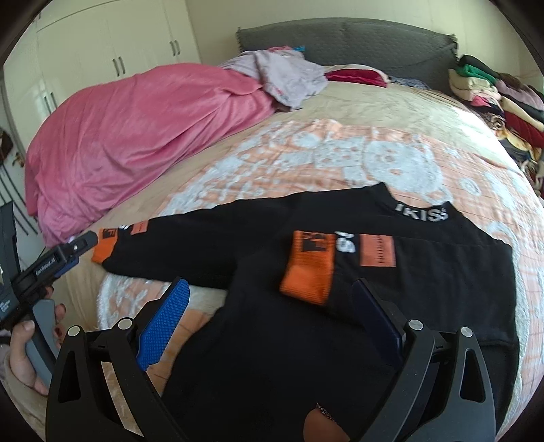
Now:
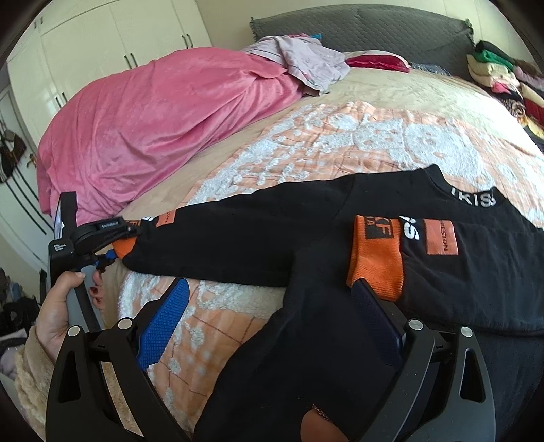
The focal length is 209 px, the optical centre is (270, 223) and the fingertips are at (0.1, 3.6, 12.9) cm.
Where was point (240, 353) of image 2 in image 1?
[191, 342]
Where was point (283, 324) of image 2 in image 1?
[223, 320]
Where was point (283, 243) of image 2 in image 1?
[230, 252]
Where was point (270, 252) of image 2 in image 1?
[220, 260]
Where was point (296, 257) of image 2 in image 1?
[238, 265]
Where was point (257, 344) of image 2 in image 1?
[204, 335]
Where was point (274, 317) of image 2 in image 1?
[217, 314]
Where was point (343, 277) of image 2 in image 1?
[277, 284]
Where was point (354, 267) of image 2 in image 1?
[286, 275]
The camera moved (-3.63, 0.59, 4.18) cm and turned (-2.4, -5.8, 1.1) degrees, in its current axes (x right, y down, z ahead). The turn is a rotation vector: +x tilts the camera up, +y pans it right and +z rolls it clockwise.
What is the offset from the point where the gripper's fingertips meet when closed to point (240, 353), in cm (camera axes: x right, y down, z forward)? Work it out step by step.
In image 1: (191, 342)
Lens distortion: too large to triangulate
Depth by eye ≈ 14.7 cm
Right of the camera ≈ -2.5 cm
Down from the camera ≈ 10.8 cm
From the fingertips = (right, down, depth) − fingertips = (-2.5, 10.8, 14.7) − (0.1, 3.6, 12.9) = (-2.6, 7.2, 1.8) cm
Between the fingers? no
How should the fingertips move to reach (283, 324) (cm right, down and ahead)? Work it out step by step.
In image 1: (223, 320)
Lens distortion: too large to triangulate
Depth by eye ≈ 15.5 cm
Right of the camera ≈ 1.0 cm
Down from the camera ≈ 8.2 cm
From the fingertips = (right, down, depth) − fingertips = (1.0, 8.2, 15.5) − (0.1, 3.6, 12.9) = (0.9, 4.6, 2.6) cm
Between the fingers? no
